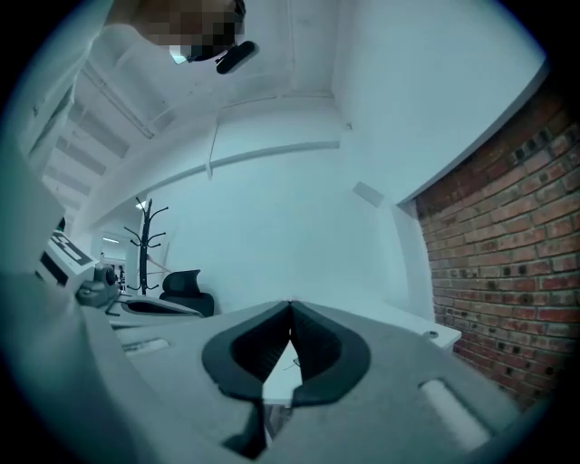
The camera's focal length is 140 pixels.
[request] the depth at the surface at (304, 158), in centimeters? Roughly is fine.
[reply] Looks like 120 cm.
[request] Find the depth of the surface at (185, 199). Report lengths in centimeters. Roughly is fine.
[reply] I'd estimate 120 cm.
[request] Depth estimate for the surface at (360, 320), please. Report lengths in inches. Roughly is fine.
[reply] 3 in, roughly.
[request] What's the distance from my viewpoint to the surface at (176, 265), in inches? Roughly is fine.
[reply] That's 40 in.
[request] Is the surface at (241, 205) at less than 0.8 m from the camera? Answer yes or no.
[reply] no
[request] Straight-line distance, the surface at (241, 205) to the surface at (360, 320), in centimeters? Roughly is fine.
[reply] I get 117 cm.
